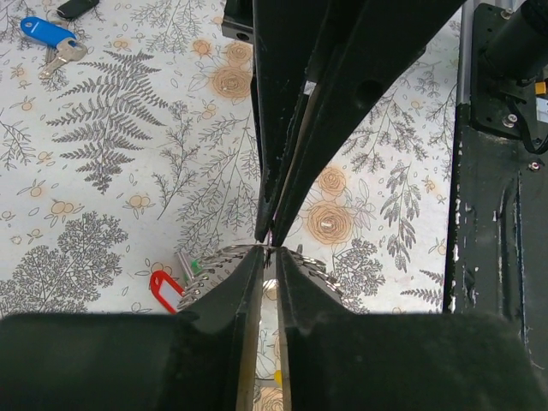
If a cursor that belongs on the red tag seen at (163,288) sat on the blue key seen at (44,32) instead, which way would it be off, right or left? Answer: left
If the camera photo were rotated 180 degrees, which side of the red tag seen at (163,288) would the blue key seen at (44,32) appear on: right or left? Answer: right
